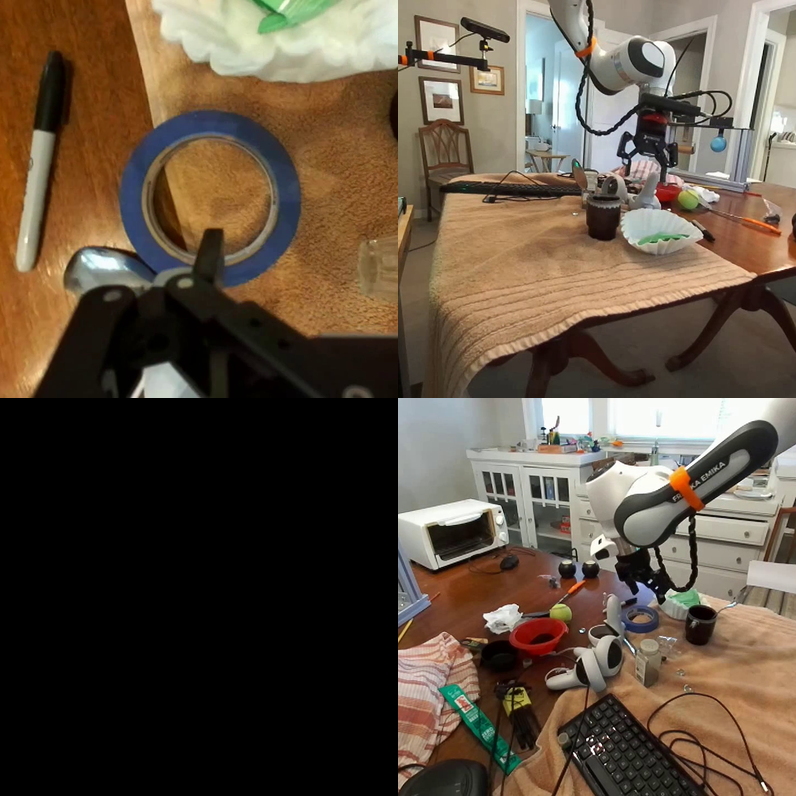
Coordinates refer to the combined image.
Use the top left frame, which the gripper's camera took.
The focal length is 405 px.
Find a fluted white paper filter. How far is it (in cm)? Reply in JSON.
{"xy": [300, 55], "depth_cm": 21.0}
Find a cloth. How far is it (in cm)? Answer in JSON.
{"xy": [333, 144], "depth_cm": 27.7}
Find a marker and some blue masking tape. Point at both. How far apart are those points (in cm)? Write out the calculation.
Marker: at (39, 166), depth ~ 24.3 cm
Blue masking tape: at (289, 194), depth ~ 24.6 cm
Offset in the image plane ~ 15.1 cm
Depth offset = 24.6 - 24.3 = 0.3 cm
Straight-line distance = sqrt(offset in the image plane**2 + depth offset**2) = sqrt(15.1**2 + 0.3**2) = 15.1 cm
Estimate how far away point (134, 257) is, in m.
0.260
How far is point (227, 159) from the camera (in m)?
0.266
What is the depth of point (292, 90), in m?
0.272
